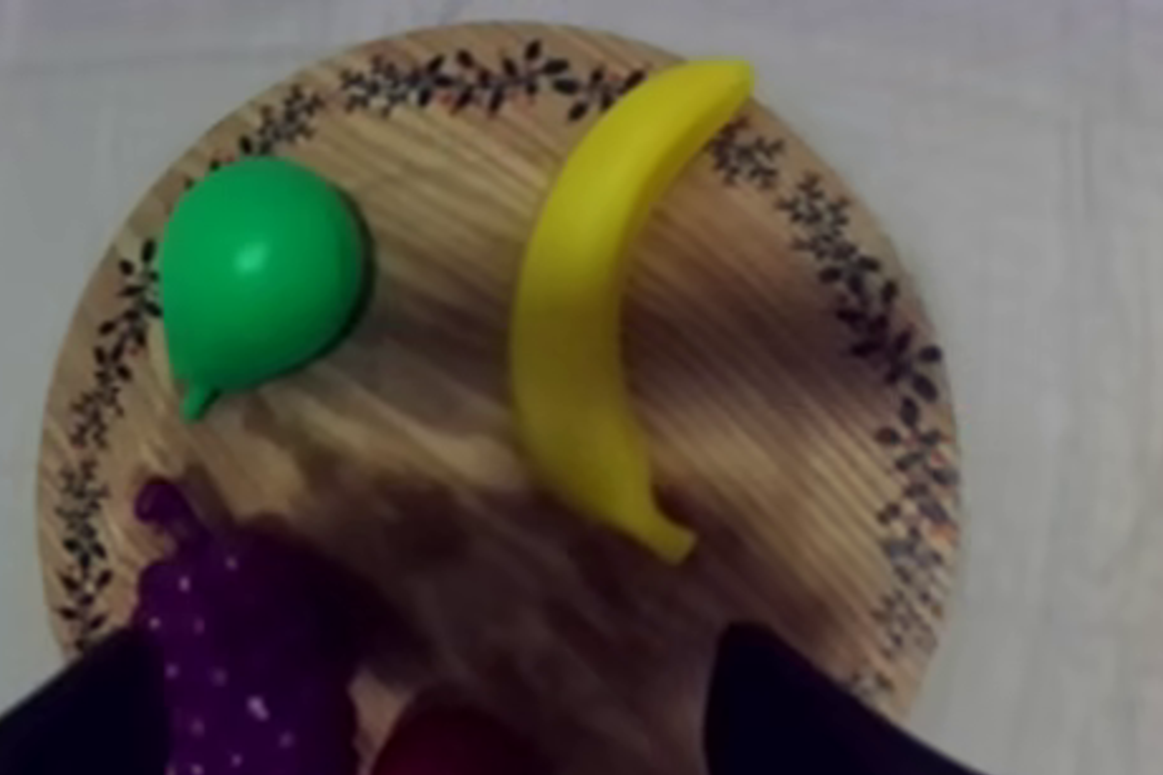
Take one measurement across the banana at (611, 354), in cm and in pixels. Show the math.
Physical size ≈ 12.5 cm
Opposite edges: (590, 515), (647, 82)
Apparent size = √((647 - 590)² + (515 - 82)²) = 437 px
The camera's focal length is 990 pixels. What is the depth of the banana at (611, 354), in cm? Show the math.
Distance = focal length × physical size / apparent size = 990 × 12.5 / 437 = 28.3 cm
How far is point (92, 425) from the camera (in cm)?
32.6
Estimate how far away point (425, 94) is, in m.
0.30
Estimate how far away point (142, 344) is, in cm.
32.2
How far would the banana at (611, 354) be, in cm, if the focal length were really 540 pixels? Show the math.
Distance = focal length × physical size / apparent size = 540 × 12.5 / 437 = 15.4 cm
